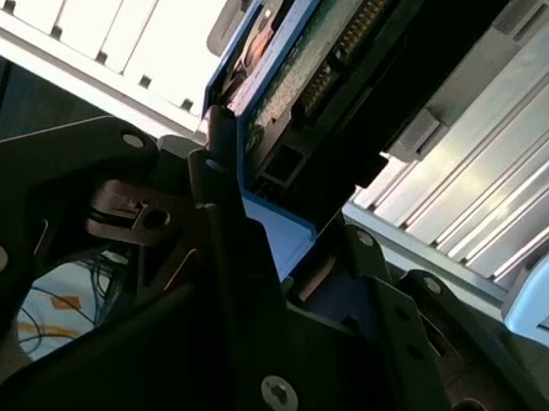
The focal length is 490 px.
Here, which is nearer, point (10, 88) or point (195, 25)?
point (195, 25)

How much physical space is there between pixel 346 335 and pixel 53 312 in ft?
5.145

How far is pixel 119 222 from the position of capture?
0.353 feet

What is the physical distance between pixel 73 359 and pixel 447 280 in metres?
0.511

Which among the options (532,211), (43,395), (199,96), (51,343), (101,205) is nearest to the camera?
(43,395)

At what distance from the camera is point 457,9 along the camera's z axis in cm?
10.3

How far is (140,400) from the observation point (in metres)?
0.062

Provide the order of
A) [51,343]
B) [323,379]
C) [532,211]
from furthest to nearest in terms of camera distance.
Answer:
[51,343] > [532,211] > [323,379]

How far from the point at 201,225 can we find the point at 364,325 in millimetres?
38

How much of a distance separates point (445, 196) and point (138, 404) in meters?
0.448

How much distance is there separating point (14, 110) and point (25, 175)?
4.555 feet

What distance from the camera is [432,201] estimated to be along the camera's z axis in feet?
1.557

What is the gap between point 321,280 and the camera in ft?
0.425

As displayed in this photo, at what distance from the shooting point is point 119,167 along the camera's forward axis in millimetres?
100

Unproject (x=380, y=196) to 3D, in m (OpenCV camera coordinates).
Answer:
(0.098, -0.008, 0.469)

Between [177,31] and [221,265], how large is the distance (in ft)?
1.105

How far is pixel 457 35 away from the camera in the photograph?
4.19 inches

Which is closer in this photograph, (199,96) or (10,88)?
(199,96)

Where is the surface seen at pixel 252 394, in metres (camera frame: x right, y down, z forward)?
(-0.003, 0.026, 0.066)

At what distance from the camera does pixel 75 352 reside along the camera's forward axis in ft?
0.209

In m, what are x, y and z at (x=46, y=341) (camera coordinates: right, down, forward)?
(-0.747, 0.446, 1.535)

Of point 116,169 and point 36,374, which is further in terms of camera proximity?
point 116,169

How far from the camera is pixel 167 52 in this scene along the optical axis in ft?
1.272
